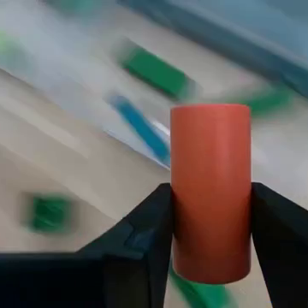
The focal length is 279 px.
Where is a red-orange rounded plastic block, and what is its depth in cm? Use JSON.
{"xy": [209, 193], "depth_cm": 9.0}
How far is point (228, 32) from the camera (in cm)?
26.5
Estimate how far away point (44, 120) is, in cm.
27.5
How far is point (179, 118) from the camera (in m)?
0.09
